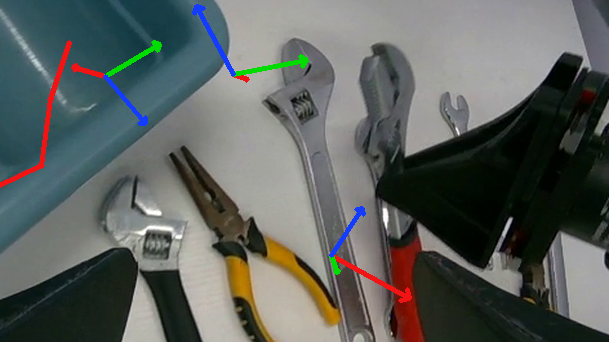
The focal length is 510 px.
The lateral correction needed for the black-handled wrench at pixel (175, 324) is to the left.
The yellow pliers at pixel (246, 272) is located 18.2 centimeters from the end effector's fingertips.
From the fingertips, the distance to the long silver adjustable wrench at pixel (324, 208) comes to 22.9 centimeters.
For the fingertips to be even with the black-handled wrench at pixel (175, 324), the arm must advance 5.4 centimeters.
